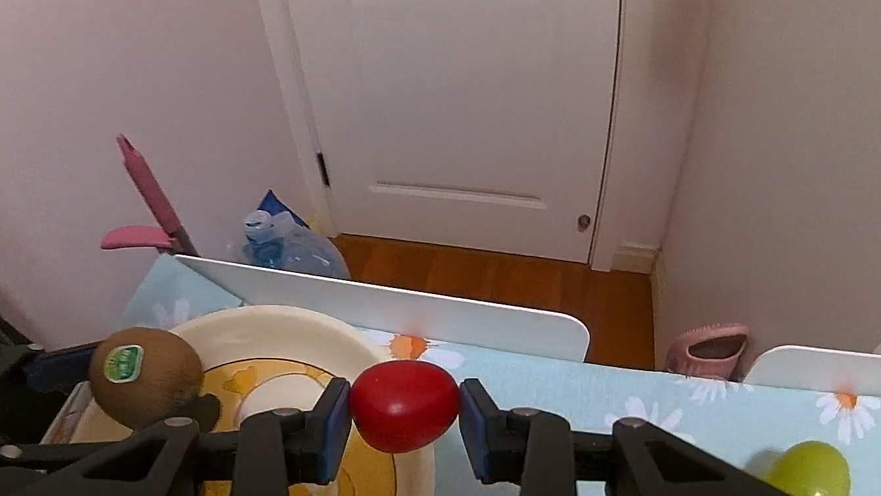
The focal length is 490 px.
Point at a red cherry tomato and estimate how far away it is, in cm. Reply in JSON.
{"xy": [407, 402], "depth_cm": 12.5}
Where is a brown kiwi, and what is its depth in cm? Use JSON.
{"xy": [144, 372], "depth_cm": 18.3}
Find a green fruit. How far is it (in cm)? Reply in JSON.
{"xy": [794, 473], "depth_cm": 15.4}
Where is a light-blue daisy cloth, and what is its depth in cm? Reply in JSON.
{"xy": [743, 425], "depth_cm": 21.4}
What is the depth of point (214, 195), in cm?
103.0
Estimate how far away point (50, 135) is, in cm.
59.2
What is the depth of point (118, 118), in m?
0.72
